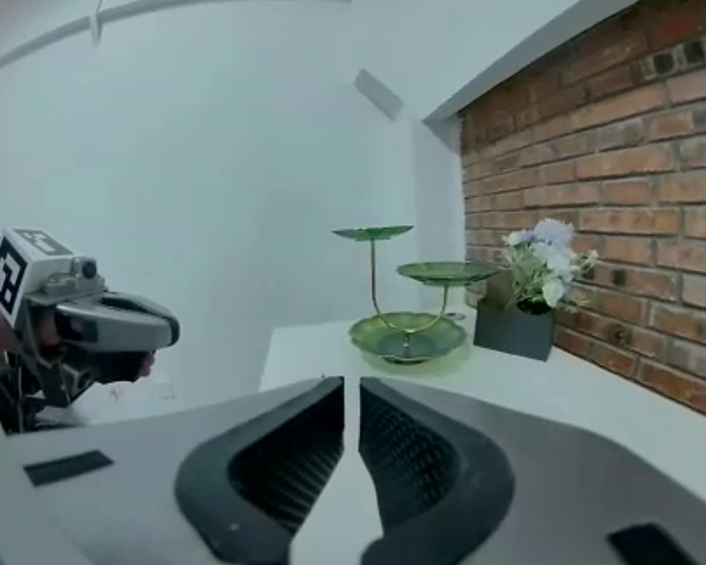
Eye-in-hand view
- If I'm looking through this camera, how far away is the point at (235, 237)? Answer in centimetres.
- 93.9 centimetres
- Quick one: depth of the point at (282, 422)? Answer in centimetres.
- 7.5 centimetres
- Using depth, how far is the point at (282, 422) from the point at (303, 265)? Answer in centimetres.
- 95.2 centimetres
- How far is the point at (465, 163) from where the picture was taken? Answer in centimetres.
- 87.6 centimetres
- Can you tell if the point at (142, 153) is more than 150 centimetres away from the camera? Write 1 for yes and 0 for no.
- 0
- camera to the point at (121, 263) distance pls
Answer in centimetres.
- 87.1 centimetres
